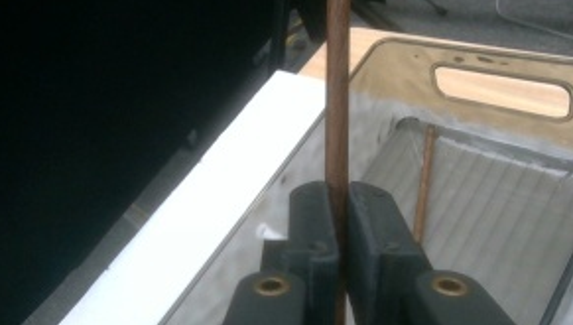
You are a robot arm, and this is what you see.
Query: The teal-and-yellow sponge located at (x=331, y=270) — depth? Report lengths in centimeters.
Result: not in the image
Query: Find the distance between pixel (x=148, y=54) and the camera. Report lengths in centimeters.
Result: 100
